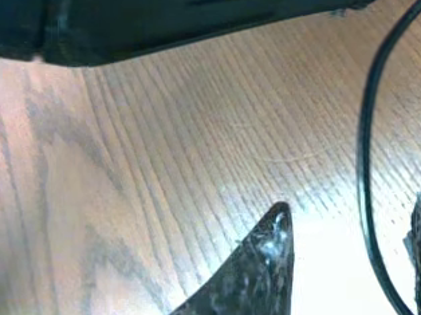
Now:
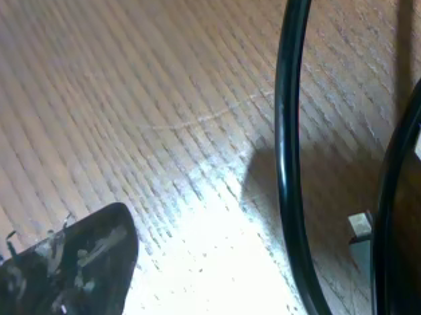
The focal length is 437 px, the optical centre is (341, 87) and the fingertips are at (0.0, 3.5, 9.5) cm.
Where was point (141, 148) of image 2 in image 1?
[265, 174]
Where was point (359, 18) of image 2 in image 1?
[412, 91]
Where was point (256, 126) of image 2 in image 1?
[342, 162]
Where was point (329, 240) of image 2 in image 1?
[391, 239]
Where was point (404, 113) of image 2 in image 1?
out of view
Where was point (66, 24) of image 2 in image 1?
[219, 92]
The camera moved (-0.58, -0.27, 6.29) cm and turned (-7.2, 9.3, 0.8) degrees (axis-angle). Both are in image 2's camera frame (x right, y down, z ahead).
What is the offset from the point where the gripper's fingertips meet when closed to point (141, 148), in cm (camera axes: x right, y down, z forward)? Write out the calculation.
Match in image 1: (265, 174)
Lens distortion: small
With the camera's turn undone = (265, 174) rotated by (7.2, -9.3, -0.8) degrees = (192, 122)
Parallax in x = 192 − 141 = 51 px
Pixels from centre = 192 − 341 = -149 px
Depth = (focal length × move right − pixels from centre × move ahead) ÷ parallax = (437 × (-0.58) − (-149) × 6.29) ÷ 51 = (-253.46 − (-937.21)) ÷ 51 = 683.75 ÷ 51 = 13.4 cm
Right of the camera = (x − centre x) × depth ÷ focal length = (141 − 341) × 13.4 ÷ 437 = -6.1 cm
Down from the camera = (y − centre y) × depth ÷ focal length = (148 − 87) × 13.4 ÷ 437 = 1.9 cm
Offset = (right, down, depth) − fingertips = (-6.1, 1.9, 13.4) − (0.0, 3.5, 9.5) = (-6.1, -1.6, 3.9) cm
Would closing now pinch that exact spot? no
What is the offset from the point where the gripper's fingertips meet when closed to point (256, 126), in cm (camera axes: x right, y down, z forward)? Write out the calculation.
Match in image 1: (342, 162)
Lens distortion: small
With the camera's turn undone = (342, 162) rotated by (7.2, -9.3, -0.8) degrees = (272, 107)
Parallax in y = 107 − 126 = -19 px
Pixels from centre = 107 − 87 = 20 px
Depth = (focal length × move down − pixels from centre × move ahead) ÷ parallax = (437 × (-0.27) − 20 × 6.29) ÷ (-19) = (-117.99 − 125.8) ÷ (-19) = -243.79 ÷ (-19) = 12.8 cm
Right of the camera = (x − centre x) × depth ÷ focal length = (256 − 341) × 12.8 ÷ 437 = -2.5 cm
Down from the camera = (y − centre y) × depth ÷ focal length = (126 − 87) × 12.8 ÷ 437 = 1.1 cm
Offset = (right, down, depth) − fingertips = (-2.5, 1.1, 12.8) − (0.0, 3.5, 9.5) = (-2.5, -2.4, 3.3) cm
Would closing now pinch that exact spot? no
